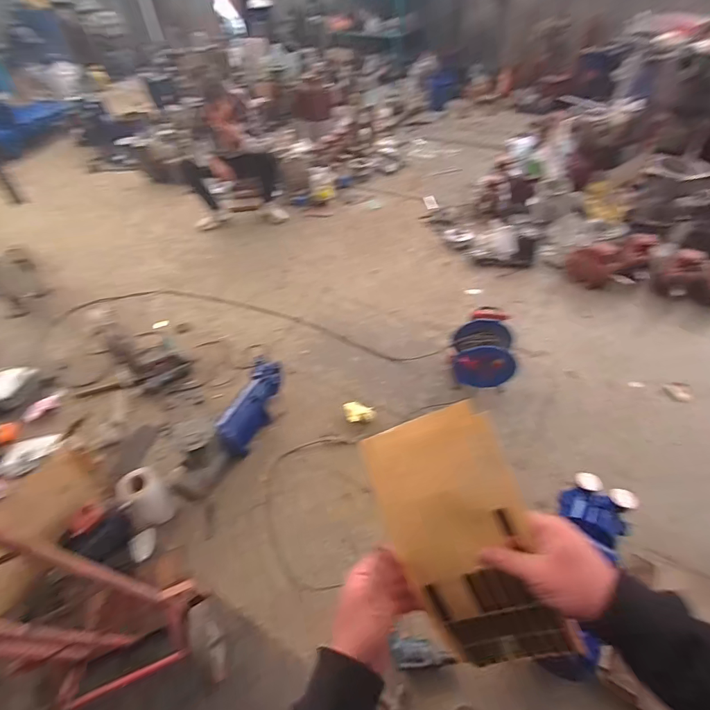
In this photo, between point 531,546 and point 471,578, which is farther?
point 471,578

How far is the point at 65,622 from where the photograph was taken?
4.241 feet

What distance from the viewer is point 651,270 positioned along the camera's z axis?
90.16 inches

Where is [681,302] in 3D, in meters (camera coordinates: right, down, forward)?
(1.852, -0.297, 2.278)

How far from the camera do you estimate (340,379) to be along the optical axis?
6.867ft

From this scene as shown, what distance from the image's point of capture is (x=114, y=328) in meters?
2.087

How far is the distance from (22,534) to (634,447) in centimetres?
232.7

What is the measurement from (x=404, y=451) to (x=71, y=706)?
56.58 inches

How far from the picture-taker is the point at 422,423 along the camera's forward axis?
475 mm

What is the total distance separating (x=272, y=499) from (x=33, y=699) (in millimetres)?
843

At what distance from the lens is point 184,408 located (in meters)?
1.983

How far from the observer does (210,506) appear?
1.611m

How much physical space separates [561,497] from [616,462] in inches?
24.07

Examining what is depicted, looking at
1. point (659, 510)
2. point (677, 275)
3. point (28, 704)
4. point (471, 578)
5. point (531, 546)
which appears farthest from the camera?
point (677, 275)

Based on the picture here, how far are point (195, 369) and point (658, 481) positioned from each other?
7.356 feet

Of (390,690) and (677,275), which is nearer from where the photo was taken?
(390,690)

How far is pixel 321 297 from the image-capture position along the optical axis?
2715 mm

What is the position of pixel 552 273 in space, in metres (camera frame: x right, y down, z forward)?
(1.245, -0.514, 2.533)

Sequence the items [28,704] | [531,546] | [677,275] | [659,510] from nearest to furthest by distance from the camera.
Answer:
1. [531,546]
2. [28,704]
3. [659,510]
4. [677,275]

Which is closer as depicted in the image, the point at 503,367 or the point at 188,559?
the point at 188,559

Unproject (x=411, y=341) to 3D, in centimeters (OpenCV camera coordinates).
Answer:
(31.0, -7.4, 220.4)

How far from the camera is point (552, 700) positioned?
48.56 inches

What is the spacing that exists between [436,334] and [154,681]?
1.797m
